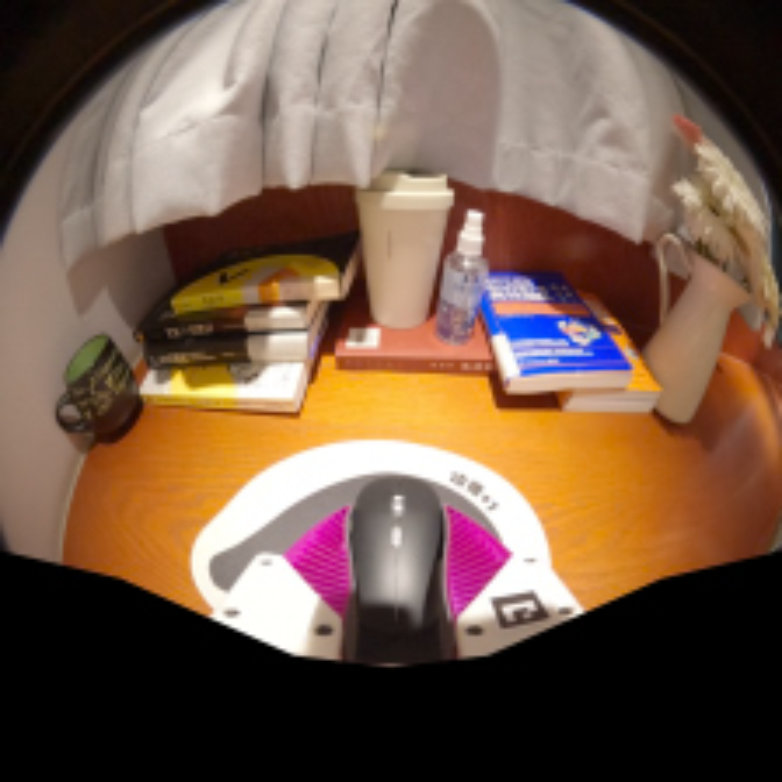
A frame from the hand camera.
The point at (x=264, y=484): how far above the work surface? 0.0 centimetres
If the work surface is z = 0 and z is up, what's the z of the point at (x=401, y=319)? 3.6 centimetres
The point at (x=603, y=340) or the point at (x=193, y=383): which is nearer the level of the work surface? The point at (x=193, y=383)
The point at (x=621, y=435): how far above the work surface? 0.0 centimetres
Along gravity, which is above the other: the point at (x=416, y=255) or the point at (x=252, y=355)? The point at (x=416, y=255)
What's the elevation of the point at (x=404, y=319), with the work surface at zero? 3.7 centimetres
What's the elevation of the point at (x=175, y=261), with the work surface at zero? 9.3 centimetres
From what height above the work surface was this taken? 21.4 centimetres
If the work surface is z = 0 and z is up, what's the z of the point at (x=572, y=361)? 5.4 centimetres
